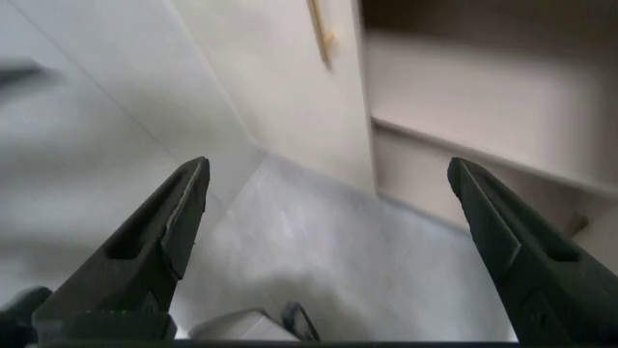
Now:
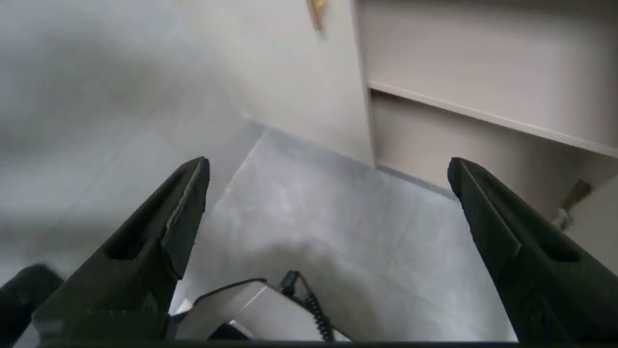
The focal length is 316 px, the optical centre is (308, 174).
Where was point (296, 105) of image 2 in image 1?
[302, 134]
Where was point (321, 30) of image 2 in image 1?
[327, 62]
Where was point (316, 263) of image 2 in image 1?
[315, 292]
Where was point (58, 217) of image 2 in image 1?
[63, 233]
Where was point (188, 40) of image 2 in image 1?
[202, 69]
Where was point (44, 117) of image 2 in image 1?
[62, 136]
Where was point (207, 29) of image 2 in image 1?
[221, 60]
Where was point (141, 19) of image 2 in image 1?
[160, 49]
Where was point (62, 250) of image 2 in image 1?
[63, 268]
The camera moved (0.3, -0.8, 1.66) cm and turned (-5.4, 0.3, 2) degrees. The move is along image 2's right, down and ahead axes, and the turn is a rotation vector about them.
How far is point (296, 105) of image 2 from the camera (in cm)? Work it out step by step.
Same point in image 1: (302, 134)
Lens distortion: small
With the camera's turn undone = (302, 134) rotated by (5.4, -0.3, -2) degrees = (298, 104)
Disparity in x = 298 - 296 = 2 px, too small to triangulate
Depth by eye ≈ 65.1 cm
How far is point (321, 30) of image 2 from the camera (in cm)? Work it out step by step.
Same point in image 1: (327, 62)
Lens distortion: small
With the camera's turn undone = (327, 62) rotated by (5.4, -0.3, -2) degrees = (321, 27)
Disparity in y = 27 - 30 = -3 px, too small to triangulate
Depth by eye ≈ 43.3 cm
